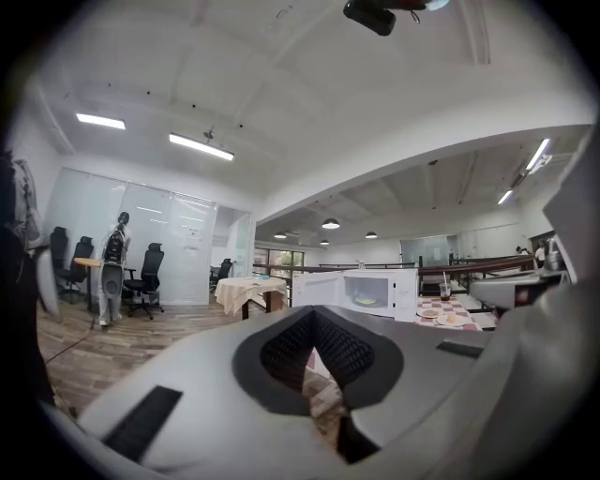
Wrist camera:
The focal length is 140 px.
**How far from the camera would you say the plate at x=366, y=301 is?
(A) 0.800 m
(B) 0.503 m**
A

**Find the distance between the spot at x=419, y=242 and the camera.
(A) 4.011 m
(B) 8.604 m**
A

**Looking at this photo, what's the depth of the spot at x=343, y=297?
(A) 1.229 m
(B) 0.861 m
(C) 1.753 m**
B

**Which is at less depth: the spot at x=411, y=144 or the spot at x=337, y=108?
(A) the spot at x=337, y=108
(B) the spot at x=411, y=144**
B

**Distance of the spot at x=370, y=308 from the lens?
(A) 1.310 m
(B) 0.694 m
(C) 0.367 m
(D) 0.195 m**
B

